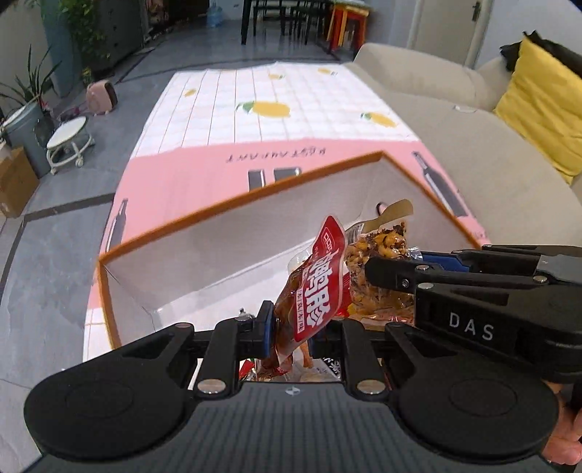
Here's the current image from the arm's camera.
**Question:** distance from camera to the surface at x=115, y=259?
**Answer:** From the viewpoint of this photo, the surface at x=115, y=259 is 18.0cm away.

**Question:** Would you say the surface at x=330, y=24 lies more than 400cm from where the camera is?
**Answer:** no

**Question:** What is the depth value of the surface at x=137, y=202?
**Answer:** Looking through the camera, the surface at x=137, y=202 is about 35.5cm away.

